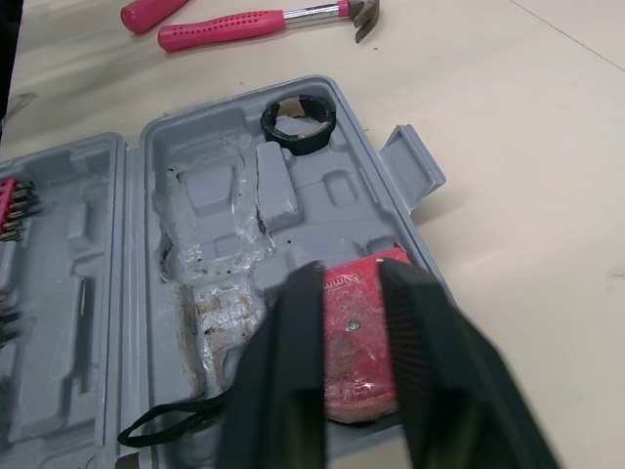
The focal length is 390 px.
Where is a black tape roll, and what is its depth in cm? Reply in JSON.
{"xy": [298, 106], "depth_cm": 23.9}
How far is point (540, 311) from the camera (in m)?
0.155
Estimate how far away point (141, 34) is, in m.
0.366
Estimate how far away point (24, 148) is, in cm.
27.9
